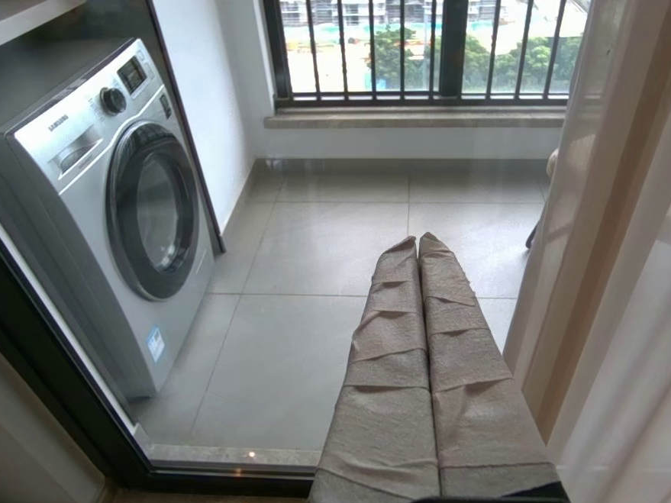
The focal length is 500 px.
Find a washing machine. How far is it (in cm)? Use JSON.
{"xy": [56, 108], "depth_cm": 94.8}
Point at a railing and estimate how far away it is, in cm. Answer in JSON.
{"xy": [352, 62], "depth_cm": 194.4}
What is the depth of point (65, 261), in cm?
102.8
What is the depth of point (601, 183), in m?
0.391
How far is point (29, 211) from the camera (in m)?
0.947
